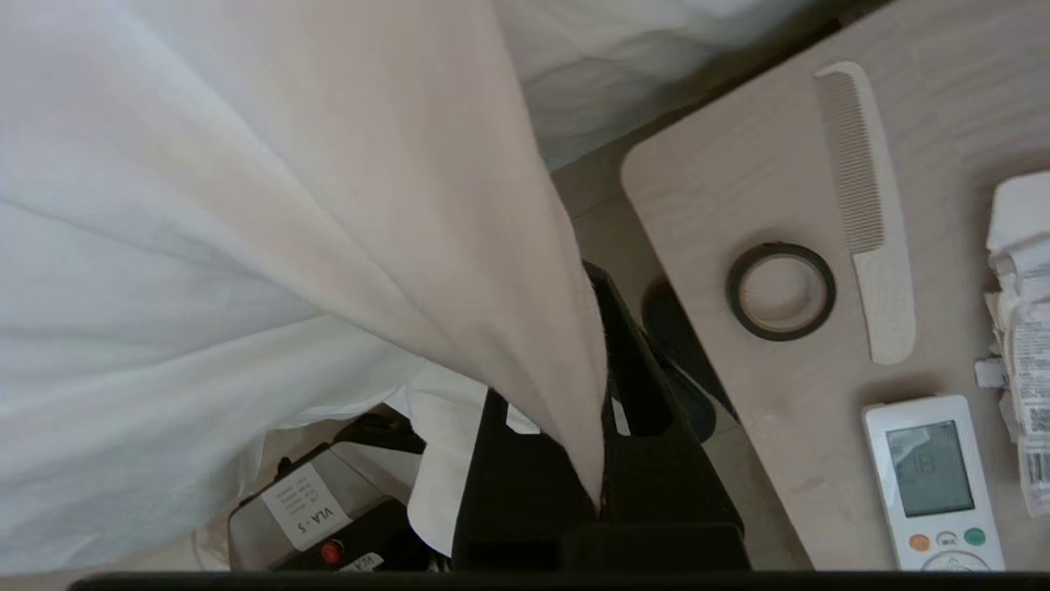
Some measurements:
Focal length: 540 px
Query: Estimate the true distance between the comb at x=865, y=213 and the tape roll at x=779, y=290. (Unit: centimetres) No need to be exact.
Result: around 7 centimetres
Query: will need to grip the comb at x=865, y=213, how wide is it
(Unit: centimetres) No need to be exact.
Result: around 3 centimetres
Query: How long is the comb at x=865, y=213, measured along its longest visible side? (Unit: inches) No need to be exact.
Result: around 7 inches
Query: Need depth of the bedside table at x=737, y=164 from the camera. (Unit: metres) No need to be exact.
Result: around 0.32 metres
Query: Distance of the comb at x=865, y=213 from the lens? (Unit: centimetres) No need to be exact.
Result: around 31 centimetres
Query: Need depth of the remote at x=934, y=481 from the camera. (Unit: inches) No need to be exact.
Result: around 13 inches
